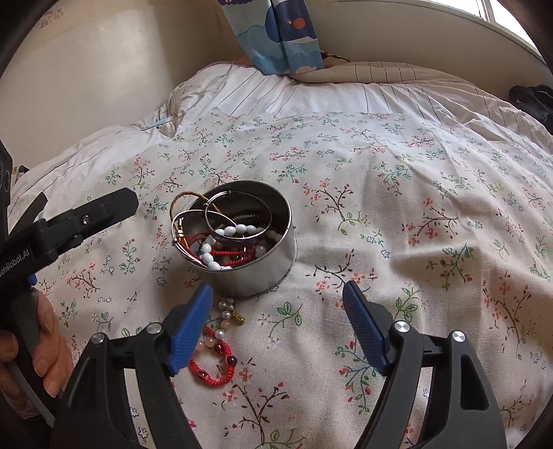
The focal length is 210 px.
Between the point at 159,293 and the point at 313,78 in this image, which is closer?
the point at 159,293

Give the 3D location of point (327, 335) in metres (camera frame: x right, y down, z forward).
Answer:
(0.035, 0.073, 0.134)

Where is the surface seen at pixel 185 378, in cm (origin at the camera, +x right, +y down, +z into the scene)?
(-7.0, 11.1, 12.2)

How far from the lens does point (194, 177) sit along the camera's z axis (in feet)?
1.068

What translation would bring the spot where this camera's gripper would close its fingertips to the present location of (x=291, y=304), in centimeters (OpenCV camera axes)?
(0.9, 1.9, 2.7)

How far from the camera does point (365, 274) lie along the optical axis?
157 millimetres

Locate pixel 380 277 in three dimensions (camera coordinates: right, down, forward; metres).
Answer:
(0.080, 0.036, 0.150)

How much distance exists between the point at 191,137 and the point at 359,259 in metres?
0.488

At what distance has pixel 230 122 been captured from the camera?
20.44 inches

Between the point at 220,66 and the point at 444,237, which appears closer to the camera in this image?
the point at 444,237

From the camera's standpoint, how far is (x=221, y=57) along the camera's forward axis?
2.744 feet

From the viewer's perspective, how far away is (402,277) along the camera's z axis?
0.488 feet

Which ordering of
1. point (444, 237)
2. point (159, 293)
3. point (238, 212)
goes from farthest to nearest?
point (238, 212), point (159, 293), point (444, 237)

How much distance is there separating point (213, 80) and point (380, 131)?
60.1 centimetres

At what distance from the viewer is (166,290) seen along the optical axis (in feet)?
0.588

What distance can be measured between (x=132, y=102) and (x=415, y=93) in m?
0.964

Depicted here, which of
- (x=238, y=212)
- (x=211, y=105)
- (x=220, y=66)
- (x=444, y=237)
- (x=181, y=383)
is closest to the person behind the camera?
(x=181, y=383)

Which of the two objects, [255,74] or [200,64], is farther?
[200,64]

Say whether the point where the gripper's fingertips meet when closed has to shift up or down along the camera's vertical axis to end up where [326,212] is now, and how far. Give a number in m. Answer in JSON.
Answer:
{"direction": "up", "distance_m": 0.056}

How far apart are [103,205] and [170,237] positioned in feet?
0.432

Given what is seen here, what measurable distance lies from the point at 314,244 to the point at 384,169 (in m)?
0.125

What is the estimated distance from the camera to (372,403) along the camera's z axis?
9.0 centimetres

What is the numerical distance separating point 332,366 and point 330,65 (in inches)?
38.08

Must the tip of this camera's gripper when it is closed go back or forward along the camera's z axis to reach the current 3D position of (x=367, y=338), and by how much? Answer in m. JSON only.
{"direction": "back", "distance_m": 0.053}

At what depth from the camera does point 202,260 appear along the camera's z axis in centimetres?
15.2

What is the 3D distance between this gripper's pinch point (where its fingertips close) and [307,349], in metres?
0.048

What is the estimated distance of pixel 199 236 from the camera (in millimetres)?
169
